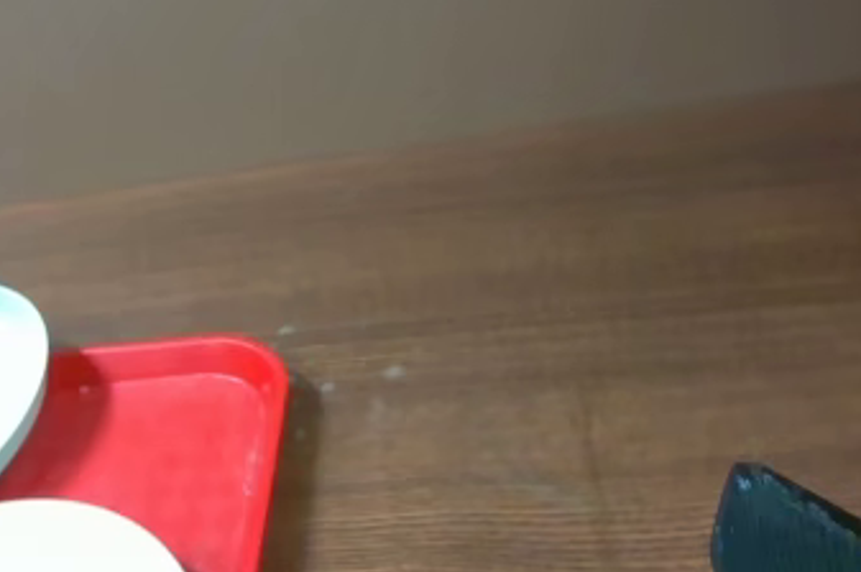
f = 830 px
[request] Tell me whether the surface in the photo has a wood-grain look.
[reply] Yes, it does.
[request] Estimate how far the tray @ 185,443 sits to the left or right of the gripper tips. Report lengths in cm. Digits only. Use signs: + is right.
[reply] -6.0
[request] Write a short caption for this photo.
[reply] Red tray on a wooden table
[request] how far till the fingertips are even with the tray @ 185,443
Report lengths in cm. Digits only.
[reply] 21.9
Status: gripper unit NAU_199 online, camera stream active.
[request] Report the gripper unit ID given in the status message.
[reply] NAU_199
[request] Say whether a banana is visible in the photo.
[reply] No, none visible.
